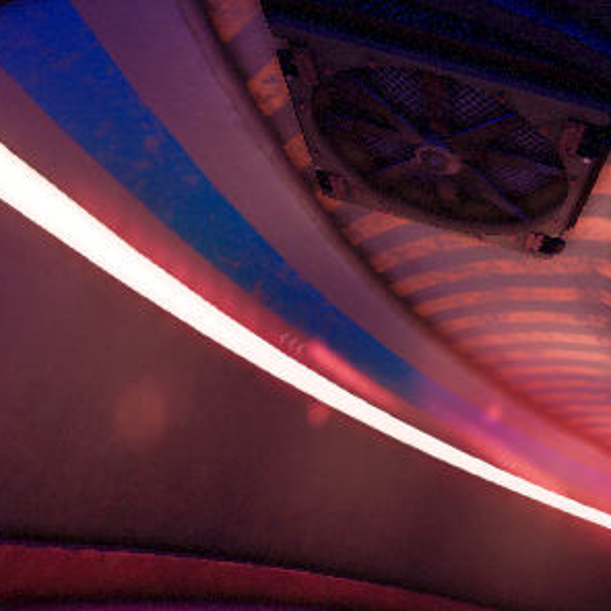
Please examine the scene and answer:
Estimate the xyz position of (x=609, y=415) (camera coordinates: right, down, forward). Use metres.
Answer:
(14.38, 5.18, 28.90)

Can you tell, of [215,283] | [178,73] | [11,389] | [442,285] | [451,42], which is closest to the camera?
[451,42]

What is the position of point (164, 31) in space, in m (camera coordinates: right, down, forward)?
(-2.19, -4.40, 12.50)

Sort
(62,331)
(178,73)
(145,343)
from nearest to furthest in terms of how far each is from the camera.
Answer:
1. (178,73)
2. (62,331)
3. (145,343)

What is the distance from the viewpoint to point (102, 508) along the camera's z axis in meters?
17.6

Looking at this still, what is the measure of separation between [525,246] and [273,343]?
1019 cm

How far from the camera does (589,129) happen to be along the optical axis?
10391 mm

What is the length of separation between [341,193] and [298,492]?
13.3m

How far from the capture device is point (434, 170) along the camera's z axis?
506 inches

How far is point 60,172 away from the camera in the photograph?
14.4 meters

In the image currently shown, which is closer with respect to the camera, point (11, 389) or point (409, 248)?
point (11, 389)

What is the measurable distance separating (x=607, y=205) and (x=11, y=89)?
36.2ft

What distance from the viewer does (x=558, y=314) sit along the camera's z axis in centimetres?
2011

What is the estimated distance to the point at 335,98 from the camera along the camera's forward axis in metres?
13.5

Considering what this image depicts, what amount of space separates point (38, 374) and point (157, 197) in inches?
186

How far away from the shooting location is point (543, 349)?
2388 centimetres

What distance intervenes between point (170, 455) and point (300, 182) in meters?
8.58

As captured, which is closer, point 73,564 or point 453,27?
point 453,27

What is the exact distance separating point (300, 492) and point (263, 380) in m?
5.18

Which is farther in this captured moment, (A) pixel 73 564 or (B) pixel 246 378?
(B) pixel 246 378

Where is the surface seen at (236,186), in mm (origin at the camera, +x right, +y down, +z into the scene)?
(-1464, -2630, 16725)

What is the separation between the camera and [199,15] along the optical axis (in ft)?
41.1

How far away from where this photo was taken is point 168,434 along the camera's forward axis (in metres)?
19.4
